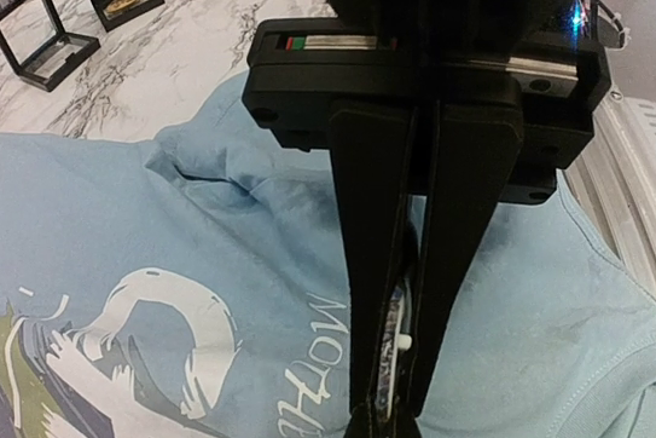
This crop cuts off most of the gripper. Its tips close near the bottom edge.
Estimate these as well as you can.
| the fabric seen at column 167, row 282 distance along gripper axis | 9cm |
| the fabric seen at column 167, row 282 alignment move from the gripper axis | 11cm to the left and 2cm down |
